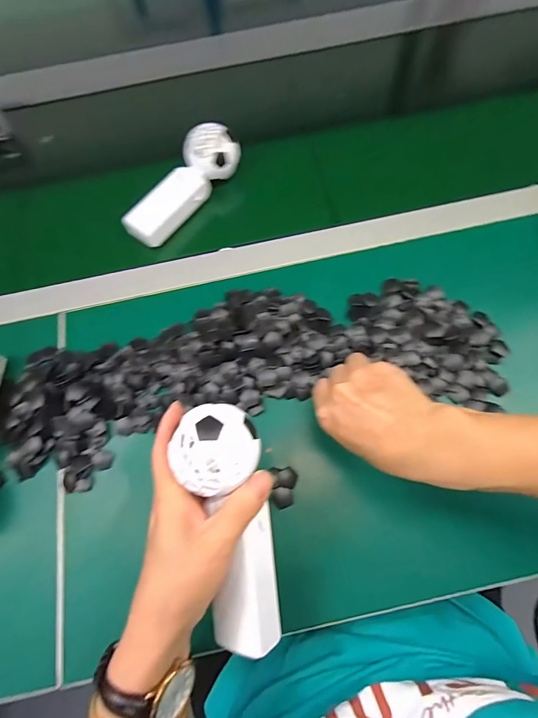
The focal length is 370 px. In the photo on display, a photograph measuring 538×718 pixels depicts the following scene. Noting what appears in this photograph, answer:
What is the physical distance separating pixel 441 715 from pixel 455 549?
15.1 centimetres

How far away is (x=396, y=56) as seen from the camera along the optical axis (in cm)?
105.1

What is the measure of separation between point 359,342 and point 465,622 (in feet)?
0.910

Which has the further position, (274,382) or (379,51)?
(379,51)

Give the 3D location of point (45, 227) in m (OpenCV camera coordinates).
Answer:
(-0.377, -0.220, 0.626)

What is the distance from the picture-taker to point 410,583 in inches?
13.51

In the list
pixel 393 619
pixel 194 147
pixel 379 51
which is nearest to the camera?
pixel 393 619

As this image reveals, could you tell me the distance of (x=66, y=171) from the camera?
0.653 m

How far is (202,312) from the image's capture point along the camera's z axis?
0.412 meters

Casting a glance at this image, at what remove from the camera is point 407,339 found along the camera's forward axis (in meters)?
0.379

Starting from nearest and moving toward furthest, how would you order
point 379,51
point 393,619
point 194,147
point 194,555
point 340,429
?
point 194,555 → point 340,429 → point 393,619 → point 194,147 → point 379,51

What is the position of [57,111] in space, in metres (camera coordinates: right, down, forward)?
(-0.355, -0.415, 0.624)

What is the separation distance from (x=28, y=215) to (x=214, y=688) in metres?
0.694

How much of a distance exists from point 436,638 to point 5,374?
0.483 metres

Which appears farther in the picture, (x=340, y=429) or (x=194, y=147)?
(x=194, y=147)

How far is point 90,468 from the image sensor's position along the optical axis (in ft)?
1.178

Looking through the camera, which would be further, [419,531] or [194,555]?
[419,531]

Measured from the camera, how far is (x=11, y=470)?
362 millimetres

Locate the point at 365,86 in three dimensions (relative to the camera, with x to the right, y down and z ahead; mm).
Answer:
(294, -831, 1134)

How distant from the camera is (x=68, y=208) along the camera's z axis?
2.166 ft

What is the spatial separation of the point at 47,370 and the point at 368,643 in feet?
1.303

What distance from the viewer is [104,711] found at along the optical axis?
218mm

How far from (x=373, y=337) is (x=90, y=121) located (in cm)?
65.5
